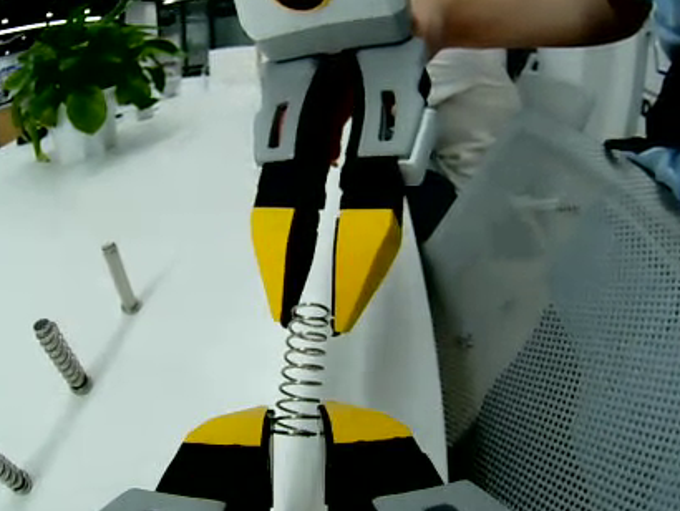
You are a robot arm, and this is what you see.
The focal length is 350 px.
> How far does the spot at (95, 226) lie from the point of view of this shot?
It's 33.2 cm away.
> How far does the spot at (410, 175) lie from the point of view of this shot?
It's 13.8 cm away.
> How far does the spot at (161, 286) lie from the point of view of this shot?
It's 26.3 cm away.
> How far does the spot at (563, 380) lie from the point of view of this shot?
It's 17.2 cm away.
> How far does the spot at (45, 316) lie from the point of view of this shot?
It's 21.5 cm away.
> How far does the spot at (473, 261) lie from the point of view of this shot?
It's 26.6 cm away.
